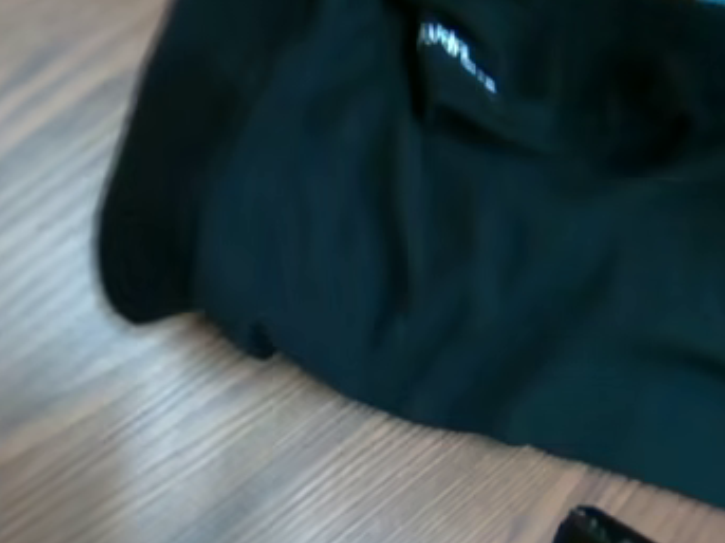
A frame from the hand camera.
<question>If the camera had to face away from the cloth at column 529, row 189, which way would it rotate, left or right?</question>
<answer>left</answer>
<question>If you covered the right half of this photo with your hand, would most of the cloth at column 529, row 189 still be visible?</question>
<answer>no</answer>
